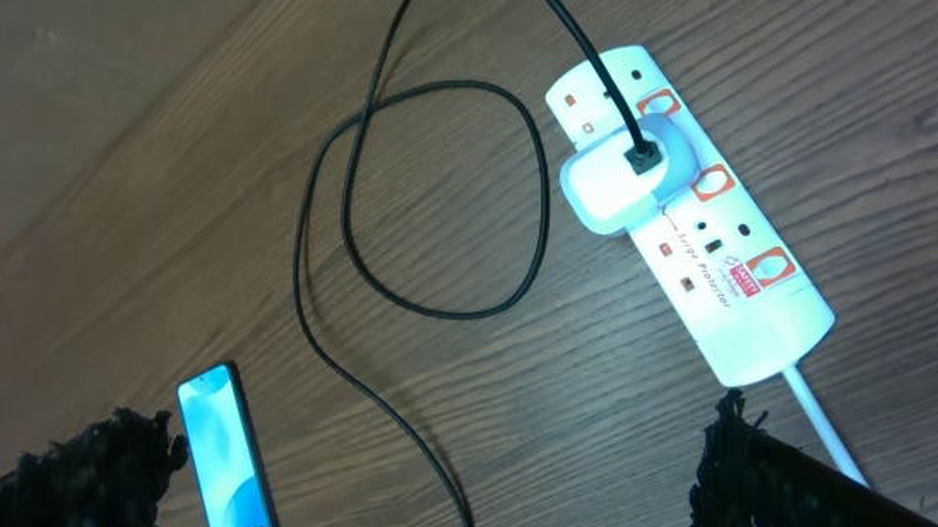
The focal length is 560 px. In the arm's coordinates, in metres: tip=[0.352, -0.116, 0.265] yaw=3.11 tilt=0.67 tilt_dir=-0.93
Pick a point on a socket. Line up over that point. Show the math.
Socket: at (736, 284)
Spot straight below the gripper: (640, 332)
Error right in the picture ≈ 0.053 m
Error up in the picture ≈ 0.029 m
Picture right, in the arm's axes = (cos(yaw), sin(yaw)) = (cos(3.11), sin(3.11)) = (-1.000, 0.032)
Picture up, in the arm's axes = (-sin(yaw), cos(yaw)) = (-0.032, -1.000)
Move = error right * picture right + error up * picture up = 0.053 * (-1.000, 0.032) + 0.029 * (-0.032, -1.000) = (-0.054, -0.027) m
New position = tip + move = (0.352, -0.116) + (-0.054, -0.027) = (0.298, -0.143) m
Length of the move = sqrt((-0.054)^2 + (-0.027)^2) = 0.060 m
Lined up already (within 0.02 m)? 0.060 >= 0.02, so no
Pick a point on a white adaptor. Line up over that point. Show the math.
White adaptor: at (620, 180)
Spot straight below the gripper: (640, 332)
Error right in the picture ≈ -0.002 m
Error up in the picture ≈ 0.084 m
Picture right, in the arm's axes = (cos(yaw), sin(yaw)) = (cos(3.11), sin(3.11)) = (-1.000, 0.032)
Picture up, in the arm's axes = (-sin(yaw), cos(yaw)) = (-0.032, -1.000)
Move = error right * picture right + error up * picture up = -0.002 * (-1.000, 0.032) + 0.084 * (-0.032, -1.000) = (-0.001, -0.084) m
New position = tip + move = (0.352, -0.116) + (-0.001, -0.084) = (0.351, -0.200) m
Length of the move = sqrt((-0.001)^2 + (-0.084)^2) = 0.084 m
Lined up already (within 0.02 m)? 0.084 >= 0.02, so no
